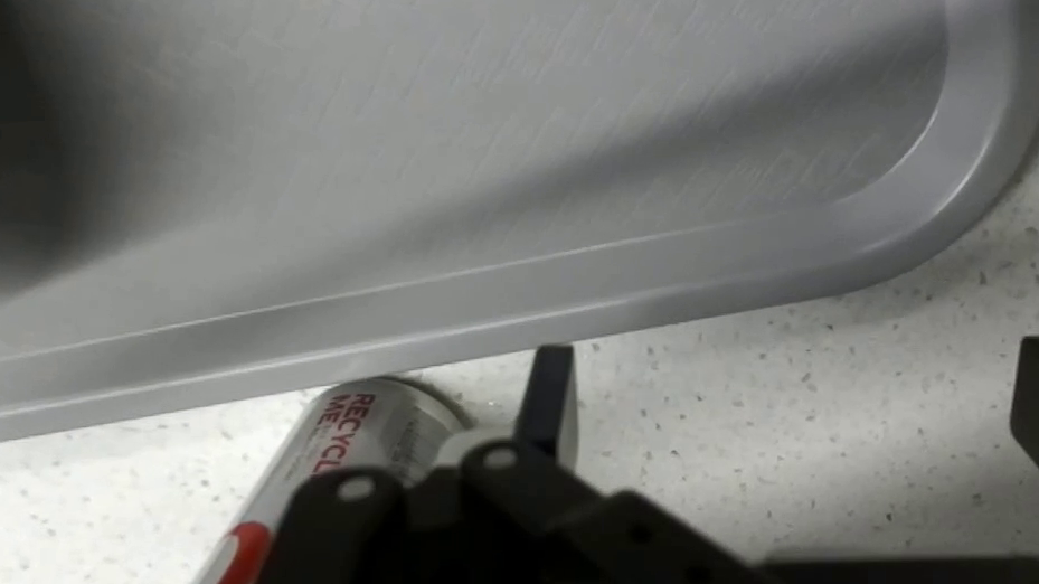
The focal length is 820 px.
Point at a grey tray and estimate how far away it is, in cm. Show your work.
Position in the image: (479, 121)
Opposite edges: (55, 169), (1014, 169)
Size in pixels = 1014 − 55 = 959 px
True size ≈ 25.2 cm
Depth = focal length × true size ÷ size in pixels = 820 × 25.2 ÷ 959 = 21.5 cm
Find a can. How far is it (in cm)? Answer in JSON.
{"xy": [374, 421], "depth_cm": 23.4}
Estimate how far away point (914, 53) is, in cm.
20.5
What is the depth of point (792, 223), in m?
0.226
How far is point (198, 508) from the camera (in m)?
0.284
